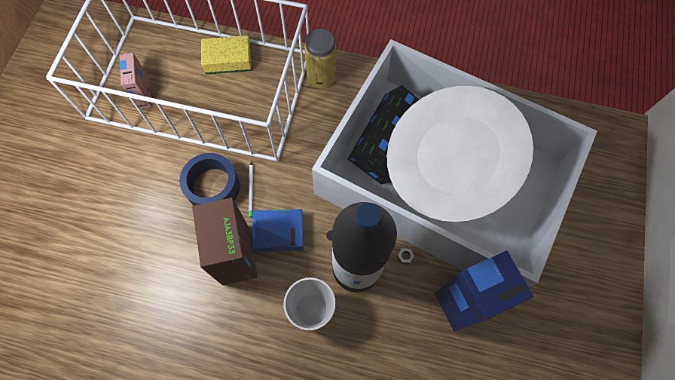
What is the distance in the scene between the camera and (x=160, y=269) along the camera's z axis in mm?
883

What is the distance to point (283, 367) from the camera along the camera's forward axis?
82.6 centimetres

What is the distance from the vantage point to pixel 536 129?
0.917 metres

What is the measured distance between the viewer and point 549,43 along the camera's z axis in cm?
184.7

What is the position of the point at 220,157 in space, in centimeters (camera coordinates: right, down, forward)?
(-21.6, -5.9, 90.9)

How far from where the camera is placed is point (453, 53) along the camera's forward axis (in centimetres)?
182.6

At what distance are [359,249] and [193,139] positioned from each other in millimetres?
486

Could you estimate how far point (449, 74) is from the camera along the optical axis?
906 mm

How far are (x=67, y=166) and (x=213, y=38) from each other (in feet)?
1.252

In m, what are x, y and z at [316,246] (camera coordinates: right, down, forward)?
(-0.039, 0.103, 0.901)

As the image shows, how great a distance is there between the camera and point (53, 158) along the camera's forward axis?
0.958m

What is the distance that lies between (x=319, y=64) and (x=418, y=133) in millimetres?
234

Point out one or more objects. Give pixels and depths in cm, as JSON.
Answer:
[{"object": "jar", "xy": [320, 57], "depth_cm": 92.2}, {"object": "nut", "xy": [408, 252], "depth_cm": 89.0}, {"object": "bottle", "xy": [361, 245], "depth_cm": 63.1}]

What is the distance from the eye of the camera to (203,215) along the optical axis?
0.755 m

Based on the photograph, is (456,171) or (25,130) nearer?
(456,171)

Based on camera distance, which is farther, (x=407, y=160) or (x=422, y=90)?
(x=422, y=90)

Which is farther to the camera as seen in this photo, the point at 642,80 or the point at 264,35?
the point at 642,80

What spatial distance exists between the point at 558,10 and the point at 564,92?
369 millimetres
